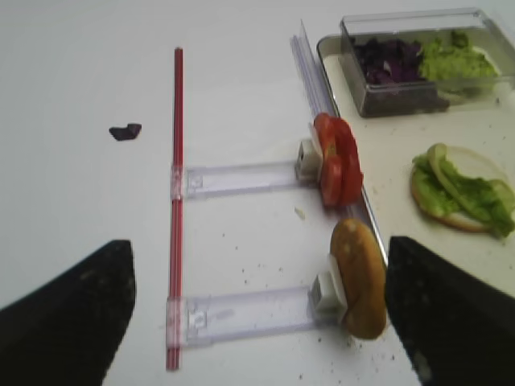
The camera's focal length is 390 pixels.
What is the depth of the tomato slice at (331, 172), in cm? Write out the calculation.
Real span ≈ 4.7 cm
Endpoints: (331, 155), (331, 205)
Span in the image = 205 − 155 = 50 px
Distance from the camera = focal length × real span / span in the image = 390 × 4.7 / 50 = 36.7 cm
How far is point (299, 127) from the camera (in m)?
0.463
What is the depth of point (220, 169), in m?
0.425
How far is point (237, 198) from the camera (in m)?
0.404
